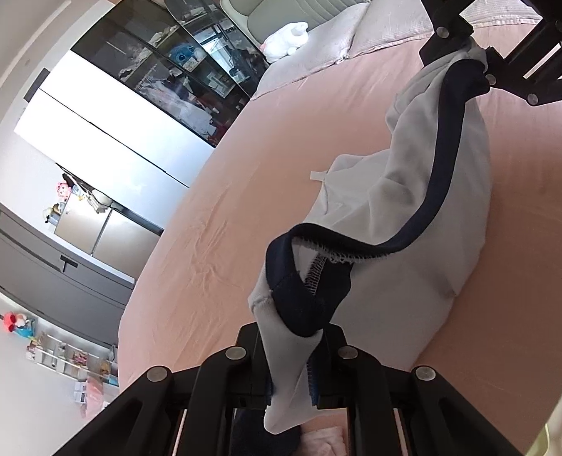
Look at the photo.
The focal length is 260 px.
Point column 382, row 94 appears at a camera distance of 46 cm.
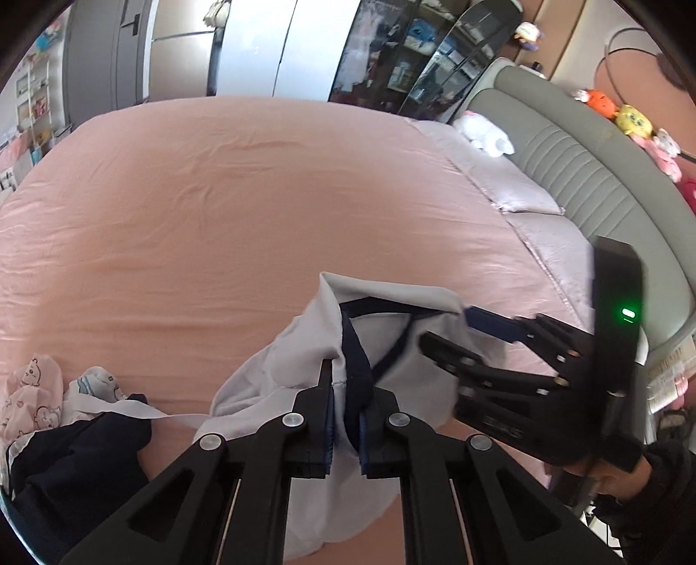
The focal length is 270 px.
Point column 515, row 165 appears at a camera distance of 90 cm.
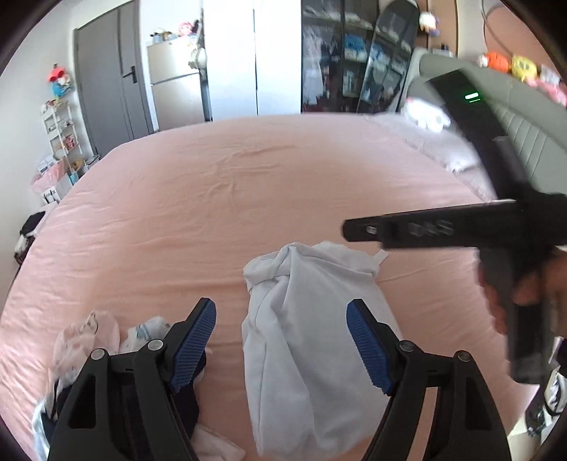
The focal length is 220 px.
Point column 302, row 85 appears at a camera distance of 149 cm.
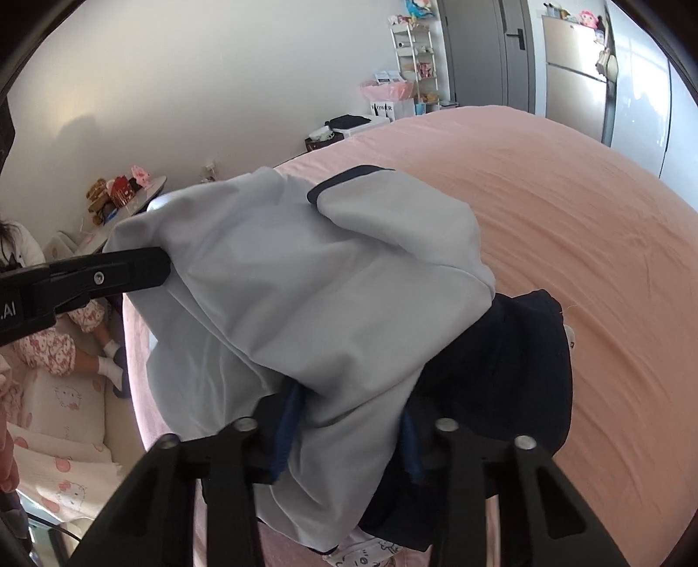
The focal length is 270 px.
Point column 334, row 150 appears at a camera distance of 52 cm.
